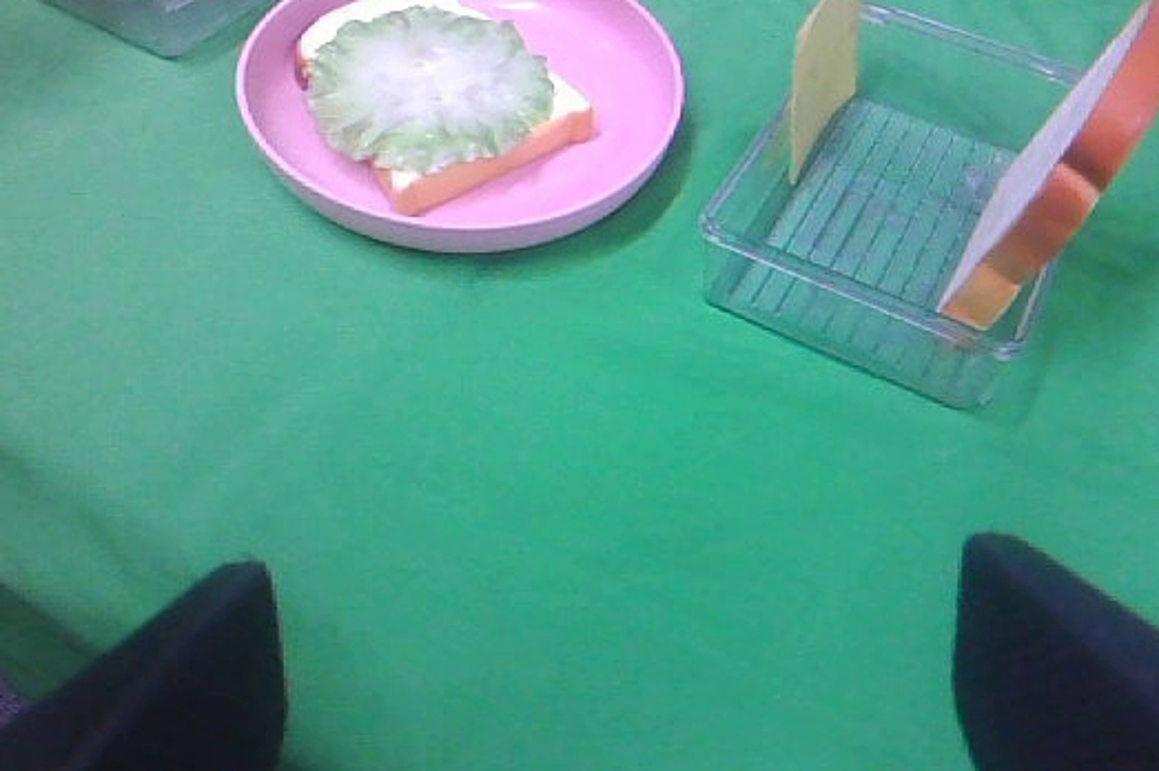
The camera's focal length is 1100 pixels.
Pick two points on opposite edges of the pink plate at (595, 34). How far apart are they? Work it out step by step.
Real size ≈ 19.9 cm
Opposite edges: (238, 99), (681, 99)
Apparent size = 681 − 238 = 443 px
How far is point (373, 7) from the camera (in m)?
0.56
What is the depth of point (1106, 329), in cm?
48.2
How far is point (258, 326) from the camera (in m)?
0.45
